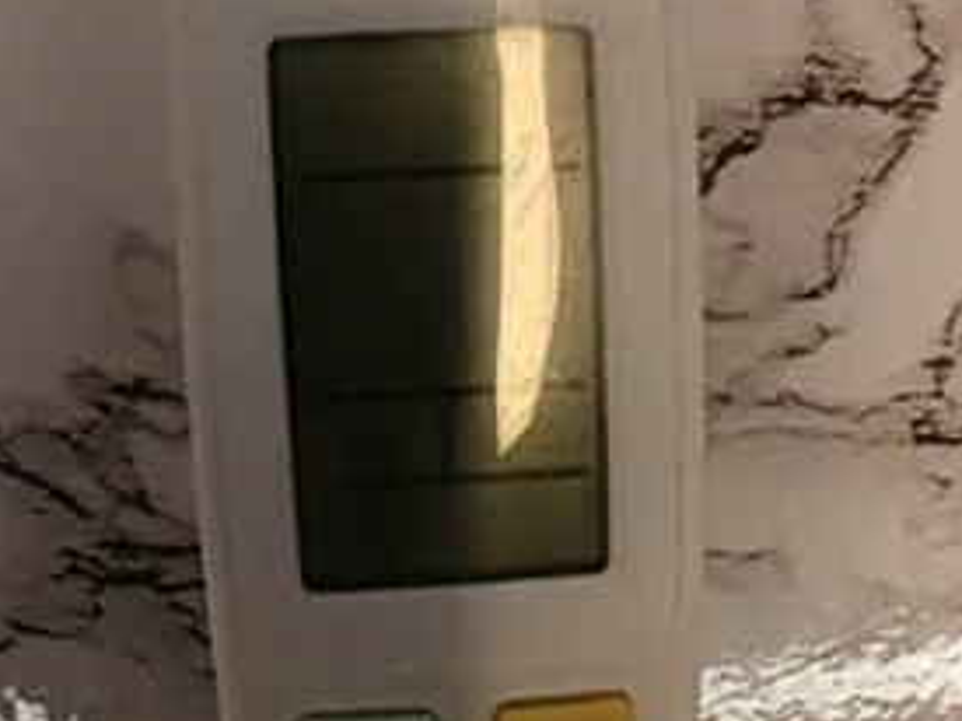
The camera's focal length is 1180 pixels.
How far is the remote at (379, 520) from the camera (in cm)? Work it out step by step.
Physical size ≈ 3.3 cm
Edges: (200, 527), (693, 508)
Size in the image = √((693 - 200)² + (527 - 508)²) = 493 px
Distance = focal length × physical size / size in the image = 1180 × 3.3 / 493 = 7.9 cm
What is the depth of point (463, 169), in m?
0.075
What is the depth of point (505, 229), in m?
0.075
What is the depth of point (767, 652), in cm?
10.3
